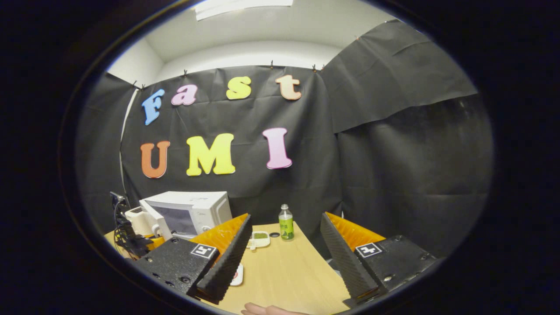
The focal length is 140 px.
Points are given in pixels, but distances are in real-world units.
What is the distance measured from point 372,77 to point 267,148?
0.843 m

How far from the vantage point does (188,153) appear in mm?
837

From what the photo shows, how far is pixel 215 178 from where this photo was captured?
853 mm

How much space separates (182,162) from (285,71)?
1.194m

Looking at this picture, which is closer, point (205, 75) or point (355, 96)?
point (355, 96)

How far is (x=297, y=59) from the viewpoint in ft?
3.606

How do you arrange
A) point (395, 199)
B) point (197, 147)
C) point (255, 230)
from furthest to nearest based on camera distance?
point (197, 147) > point (255, 230) > point (395, 199)

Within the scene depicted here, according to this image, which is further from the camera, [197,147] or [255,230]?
[197,147]

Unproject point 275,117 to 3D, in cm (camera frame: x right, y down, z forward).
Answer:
(-4.0, -34.9, 95.4)

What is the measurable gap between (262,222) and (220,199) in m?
0.395

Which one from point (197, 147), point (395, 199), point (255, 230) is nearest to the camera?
point (395, 199)

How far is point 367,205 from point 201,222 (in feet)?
2.785

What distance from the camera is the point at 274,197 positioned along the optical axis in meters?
0.888

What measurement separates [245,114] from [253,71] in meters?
0.503

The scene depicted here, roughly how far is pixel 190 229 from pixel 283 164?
2.310 feet

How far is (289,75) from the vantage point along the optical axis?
1013mm

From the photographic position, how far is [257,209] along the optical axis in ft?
2.812

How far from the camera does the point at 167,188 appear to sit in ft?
2.501

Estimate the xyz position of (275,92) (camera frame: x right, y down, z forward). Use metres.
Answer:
(-0.040, -0.589, 0.968)

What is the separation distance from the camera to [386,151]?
0.548 meters

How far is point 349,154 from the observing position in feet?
2.754

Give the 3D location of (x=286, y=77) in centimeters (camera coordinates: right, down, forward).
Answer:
(4.9, -79.5, 100.0)

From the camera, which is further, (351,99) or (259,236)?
(351,99)
